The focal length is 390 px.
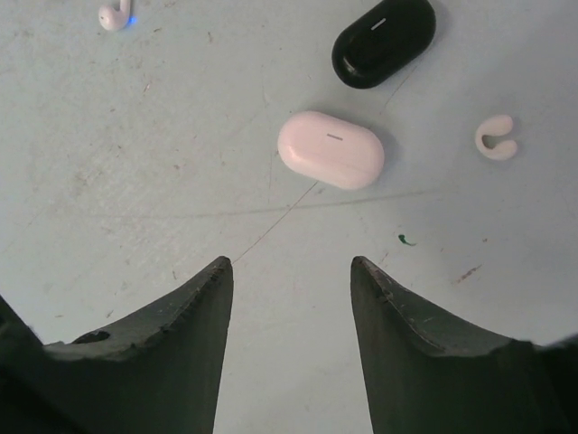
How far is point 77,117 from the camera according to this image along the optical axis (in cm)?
27.4

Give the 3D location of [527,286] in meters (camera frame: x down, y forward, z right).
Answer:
(0.045, 0.251, 0.156)

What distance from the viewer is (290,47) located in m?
0.256

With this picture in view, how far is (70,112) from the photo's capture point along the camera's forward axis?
27.4cm

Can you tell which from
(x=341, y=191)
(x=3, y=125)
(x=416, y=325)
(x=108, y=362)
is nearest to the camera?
(x=108, y=362)

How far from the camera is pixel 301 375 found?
0.271 metres

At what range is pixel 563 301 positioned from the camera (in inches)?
9.83

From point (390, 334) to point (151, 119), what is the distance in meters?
0.237

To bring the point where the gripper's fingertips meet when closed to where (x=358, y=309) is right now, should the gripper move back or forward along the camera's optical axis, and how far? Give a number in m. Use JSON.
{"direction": "back", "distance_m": 0.022}

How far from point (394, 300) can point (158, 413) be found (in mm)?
59

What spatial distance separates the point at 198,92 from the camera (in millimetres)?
264

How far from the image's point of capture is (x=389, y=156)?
25.5 centimetres

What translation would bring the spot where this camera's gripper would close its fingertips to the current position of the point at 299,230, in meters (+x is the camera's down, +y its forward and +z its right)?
(-0.009, 0.114, 0.007)

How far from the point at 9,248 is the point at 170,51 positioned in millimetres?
186

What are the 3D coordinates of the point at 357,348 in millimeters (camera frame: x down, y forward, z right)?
(90, 265, 47)

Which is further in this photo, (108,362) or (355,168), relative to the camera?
(355,168)

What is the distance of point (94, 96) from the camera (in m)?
0.272

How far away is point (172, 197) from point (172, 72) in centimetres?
8.5

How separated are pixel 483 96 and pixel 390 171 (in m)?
0.075

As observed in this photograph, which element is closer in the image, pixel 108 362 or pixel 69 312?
pixel 108 362

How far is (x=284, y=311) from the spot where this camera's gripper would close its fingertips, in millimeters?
128

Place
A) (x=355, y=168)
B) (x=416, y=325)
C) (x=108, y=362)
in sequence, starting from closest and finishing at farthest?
1. (x=108, y=362)
2. (x=416, y=325)
3. (x=355, y=168)

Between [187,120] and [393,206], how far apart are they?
0.494 ft

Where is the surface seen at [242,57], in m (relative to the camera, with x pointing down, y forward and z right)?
(-0.106, 0.260, -0.031)

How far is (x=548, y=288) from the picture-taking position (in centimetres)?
25.0

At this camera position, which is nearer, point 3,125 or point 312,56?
point 312,56

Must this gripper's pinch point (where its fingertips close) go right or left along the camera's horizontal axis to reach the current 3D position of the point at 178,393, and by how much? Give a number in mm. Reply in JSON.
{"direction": "left", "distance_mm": 23}
